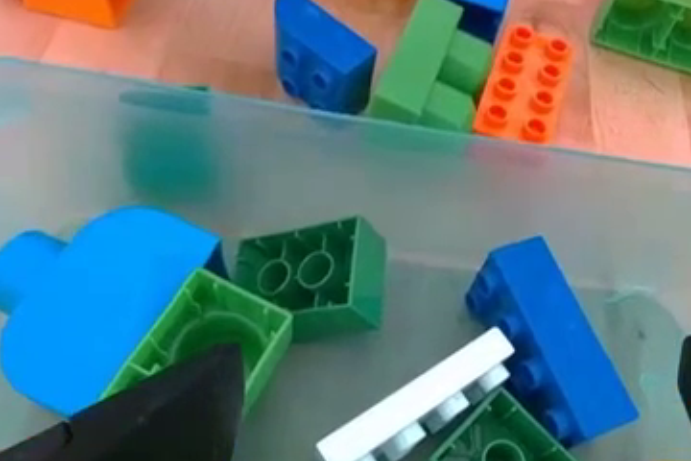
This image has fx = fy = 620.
Prompt: Suppose the image were accidentally flipped top-to-bottom. On which side of centre would the orange brick at (x=524, y=87) then be, right or left?
Response: Right

Prompt: In which direction, right or left, would the orange brick at (x=524, y=87) travel across the frame if it were brought toward the middle?
Response: Left

